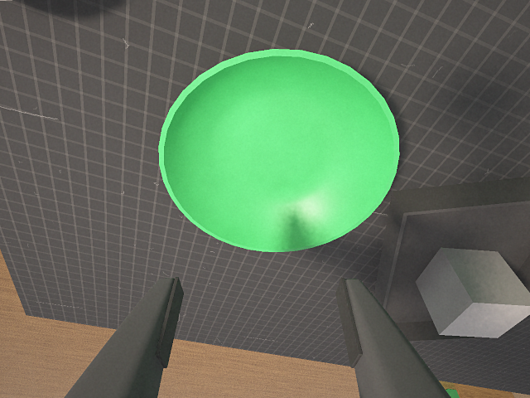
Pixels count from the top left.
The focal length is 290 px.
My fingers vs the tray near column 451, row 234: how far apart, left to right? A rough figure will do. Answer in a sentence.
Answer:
Measured sideways from the fingers, the position of the tray is 17 centimetres right.
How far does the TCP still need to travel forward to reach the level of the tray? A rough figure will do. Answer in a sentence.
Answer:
For the fingertips to be even with the tray, the arm must advance 11 centimetres.
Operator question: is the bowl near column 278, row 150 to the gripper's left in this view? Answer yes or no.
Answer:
no
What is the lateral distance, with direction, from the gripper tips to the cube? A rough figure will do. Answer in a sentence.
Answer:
To line the gripper up with the cube, it needs to move 17 centimetres right.
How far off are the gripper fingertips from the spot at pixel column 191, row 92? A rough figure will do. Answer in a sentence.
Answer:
The distance separating the spot at pixel column 191, row 92 from the fingertips is 10 centimetres.
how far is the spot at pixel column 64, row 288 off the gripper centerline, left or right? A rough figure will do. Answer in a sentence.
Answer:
To be in line with the spot at pixel column 64, row 288, the fingertips should slide 23 centimetres left.
